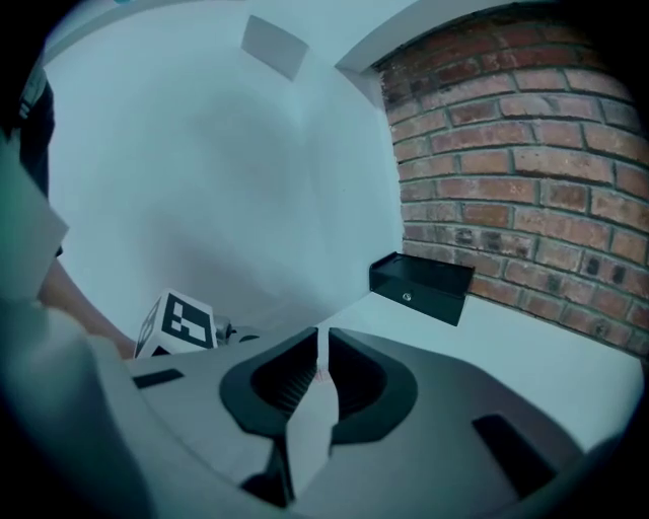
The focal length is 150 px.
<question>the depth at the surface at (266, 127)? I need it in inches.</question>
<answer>The camera is 13.8 inches from the surface at (266, 127).</answer>
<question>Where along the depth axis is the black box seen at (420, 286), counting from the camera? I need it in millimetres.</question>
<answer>It's 297 millimetres away.</answer>
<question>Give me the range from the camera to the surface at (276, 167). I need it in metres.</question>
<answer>The camera is 0.396 metres from the surface at (276, 167).</answer>
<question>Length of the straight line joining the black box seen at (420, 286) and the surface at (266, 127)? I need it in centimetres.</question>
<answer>Straight line: 58.2 centimetres.</answer>
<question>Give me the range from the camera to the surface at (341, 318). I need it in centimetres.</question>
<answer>Somewhere near 35.4 centimetres.</answer>
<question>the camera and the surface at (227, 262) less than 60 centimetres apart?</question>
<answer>Yes.</answer>
